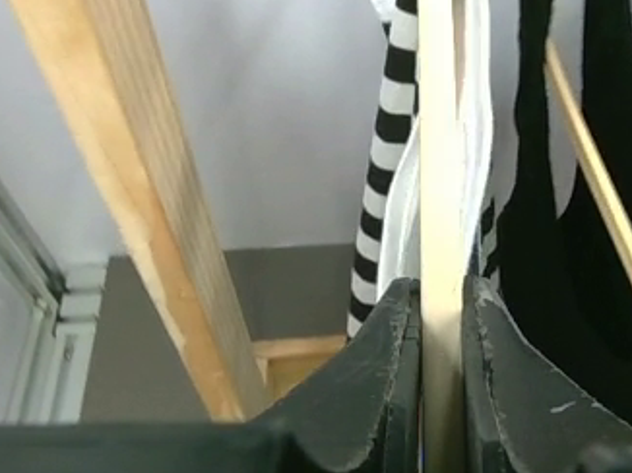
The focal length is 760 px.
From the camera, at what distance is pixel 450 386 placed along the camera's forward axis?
0.117 metres

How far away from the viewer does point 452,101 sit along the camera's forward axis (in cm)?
13.1

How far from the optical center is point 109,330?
71.1cm

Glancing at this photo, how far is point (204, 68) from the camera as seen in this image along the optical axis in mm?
548

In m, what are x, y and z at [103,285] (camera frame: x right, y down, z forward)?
(-0.192, 0.045, 0.739)

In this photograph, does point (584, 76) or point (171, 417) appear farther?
point (171, 417)

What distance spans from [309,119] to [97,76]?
0.401 metres

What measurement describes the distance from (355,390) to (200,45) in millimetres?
471

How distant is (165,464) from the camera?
1.42 inches

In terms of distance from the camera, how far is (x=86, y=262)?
76.3 centimetres

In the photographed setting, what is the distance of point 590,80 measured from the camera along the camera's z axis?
325 millimetres

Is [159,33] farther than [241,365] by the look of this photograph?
Yes

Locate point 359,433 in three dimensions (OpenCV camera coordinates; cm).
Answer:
(0.5, 2.0, 7.7)

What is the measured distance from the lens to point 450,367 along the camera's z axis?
0.118 meters

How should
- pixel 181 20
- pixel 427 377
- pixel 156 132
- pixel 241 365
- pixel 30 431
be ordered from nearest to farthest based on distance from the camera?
pixel 30 431, pixel 427 377, pixel 156 132, pixel 241 365, pixel 181 20

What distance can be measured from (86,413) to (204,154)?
0.238 m

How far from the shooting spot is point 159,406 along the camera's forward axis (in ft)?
2.184

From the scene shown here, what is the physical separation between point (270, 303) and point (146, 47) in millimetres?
494

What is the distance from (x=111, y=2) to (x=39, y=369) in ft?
1.891

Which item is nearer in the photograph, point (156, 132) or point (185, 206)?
point (156, 132)

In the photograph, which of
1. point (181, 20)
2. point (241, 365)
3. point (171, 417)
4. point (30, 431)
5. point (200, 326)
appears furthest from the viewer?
point (171, 417)

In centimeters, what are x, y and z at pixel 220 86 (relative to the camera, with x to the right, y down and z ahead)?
(-6.8, -10.9, 56.2)
